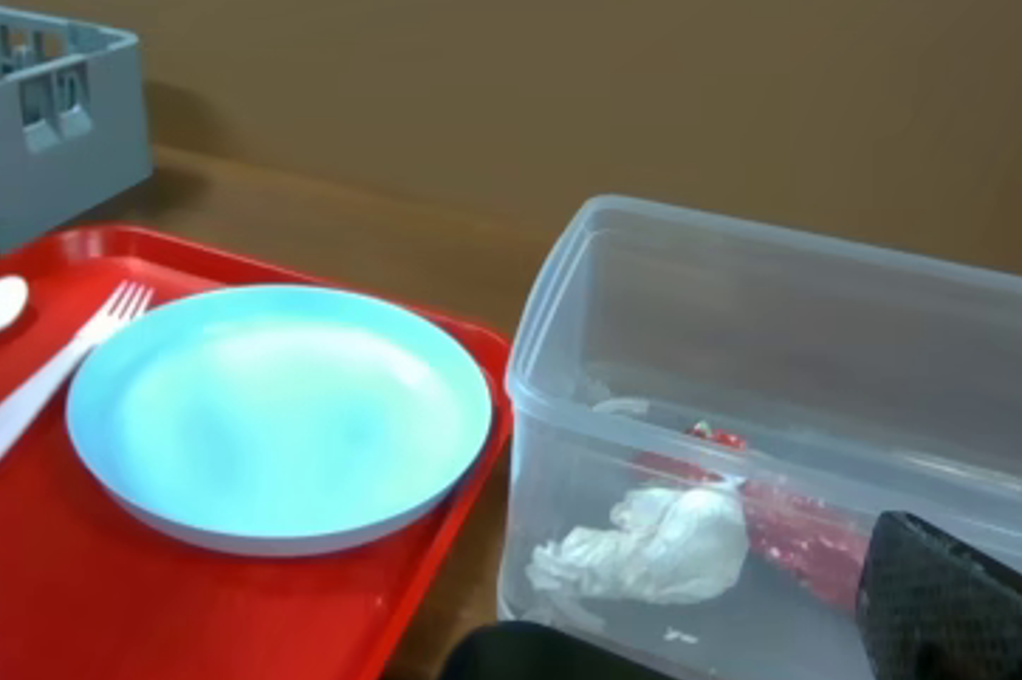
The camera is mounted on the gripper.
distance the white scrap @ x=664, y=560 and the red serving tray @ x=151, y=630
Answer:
Somewhere around 17.2cm.
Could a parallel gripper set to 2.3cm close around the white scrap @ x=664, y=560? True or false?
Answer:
False
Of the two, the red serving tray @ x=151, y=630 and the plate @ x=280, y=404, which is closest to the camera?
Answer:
That's the red serving tray.
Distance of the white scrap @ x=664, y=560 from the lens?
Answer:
Close to 28.0cm.
